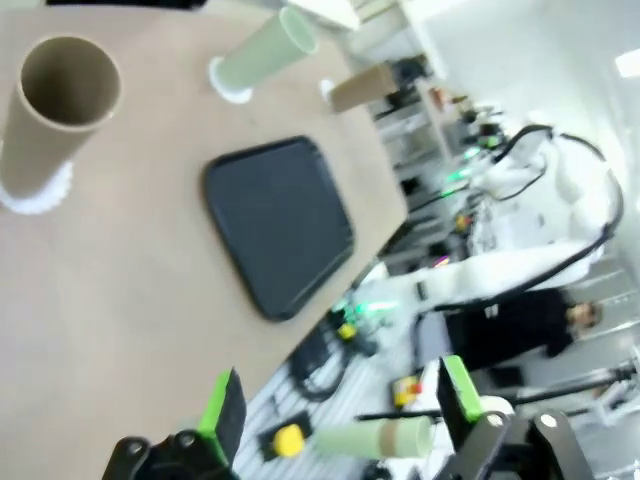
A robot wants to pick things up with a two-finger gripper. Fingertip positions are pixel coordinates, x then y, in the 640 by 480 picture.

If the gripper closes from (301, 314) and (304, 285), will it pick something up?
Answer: No

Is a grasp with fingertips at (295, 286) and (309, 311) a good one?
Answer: Yes

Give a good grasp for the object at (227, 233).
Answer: [[213, 145], [229, 175]]

